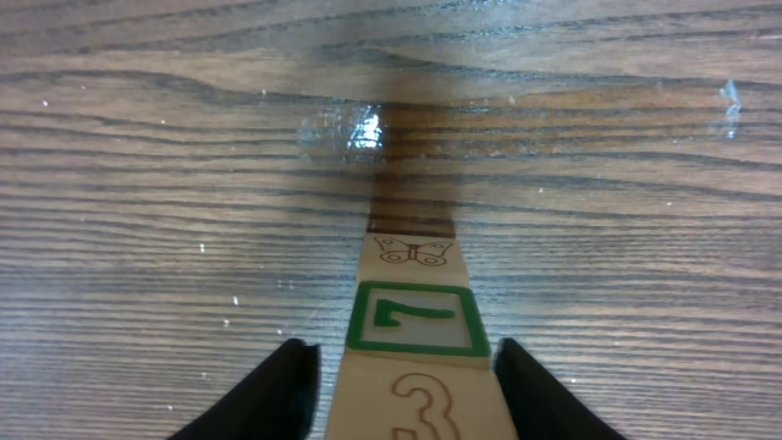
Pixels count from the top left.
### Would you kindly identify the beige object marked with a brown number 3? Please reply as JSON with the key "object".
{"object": "toy block"}

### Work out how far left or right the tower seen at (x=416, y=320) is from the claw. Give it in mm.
6 mm to the right

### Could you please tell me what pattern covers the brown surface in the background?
dark wood grain lines

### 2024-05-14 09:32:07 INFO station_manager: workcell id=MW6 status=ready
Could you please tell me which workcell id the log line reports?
MW6

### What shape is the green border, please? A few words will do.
a four-sided, squarish frame

